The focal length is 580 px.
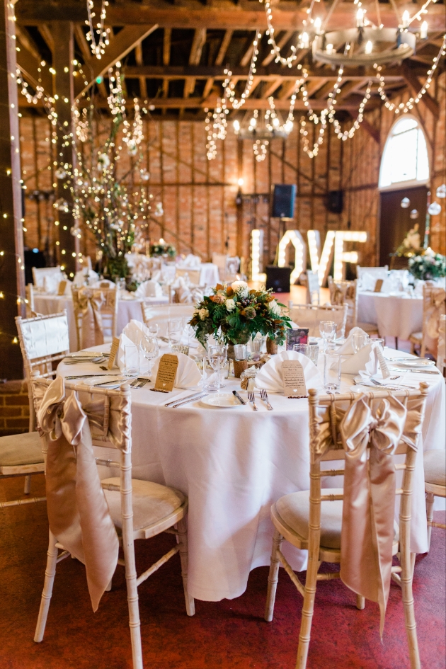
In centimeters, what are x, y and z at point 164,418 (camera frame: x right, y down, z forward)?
(-23, 33, 226)

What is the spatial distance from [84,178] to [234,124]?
4651 mm

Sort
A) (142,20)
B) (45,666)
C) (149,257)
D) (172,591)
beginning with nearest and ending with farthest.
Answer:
(45,666)
(172,591)
(142,20)
(149,257)

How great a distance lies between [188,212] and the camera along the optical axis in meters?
15.8

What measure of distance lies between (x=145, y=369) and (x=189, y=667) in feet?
4.17

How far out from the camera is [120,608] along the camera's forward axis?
235 cm

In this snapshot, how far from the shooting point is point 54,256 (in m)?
15.2

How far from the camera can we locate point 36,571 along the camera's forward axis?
2609 millimetres

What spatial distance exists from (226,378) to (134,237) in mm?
3748

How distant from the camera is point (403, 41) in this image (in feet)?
15.5

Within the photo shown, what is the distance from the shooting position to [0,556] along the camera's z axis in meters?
2.72

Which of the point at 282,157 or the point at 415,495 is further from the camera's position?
the point at 282,157

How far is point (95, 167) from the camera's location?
239 inches

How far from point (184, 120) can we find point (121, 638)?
48.2 feet

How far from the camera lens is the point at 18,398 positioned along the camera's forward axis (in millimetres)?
4238

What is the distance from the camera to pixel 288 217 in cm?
1433

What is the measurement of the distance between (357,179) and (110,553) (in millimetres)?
14215

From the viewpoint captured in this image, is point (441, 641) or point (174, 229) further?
point (174, 229)

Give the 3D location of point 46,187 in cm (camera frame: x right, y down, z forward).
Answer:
(-466, -387, 1518)

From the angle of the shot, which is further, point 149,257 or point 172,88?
point 172,88

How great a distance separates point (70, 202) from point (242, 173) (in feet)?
25.4

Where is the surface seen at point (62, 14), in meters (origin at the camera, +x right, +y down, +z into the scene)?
(-2.07, -4.14, 7.45)

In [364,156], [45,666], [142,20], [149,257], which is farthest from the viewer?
[364,156]
